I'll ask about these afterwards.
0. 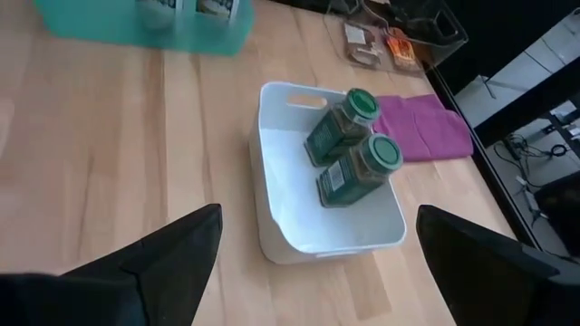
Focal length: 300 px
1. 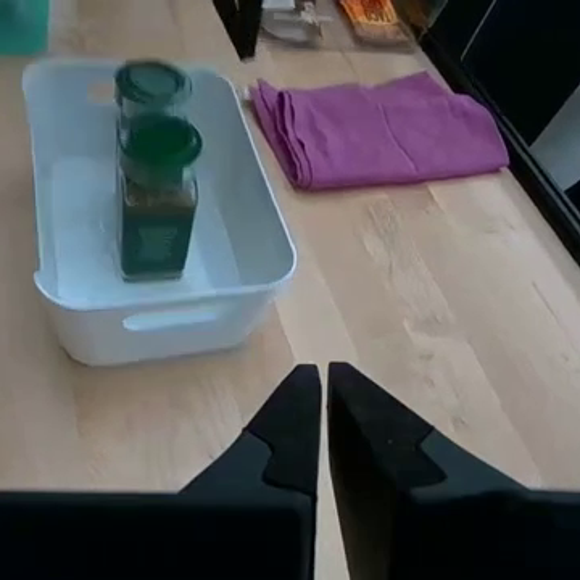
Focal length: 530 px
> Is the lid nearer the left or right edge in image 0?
right
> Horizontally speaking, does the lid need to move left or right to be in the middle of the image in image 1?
right
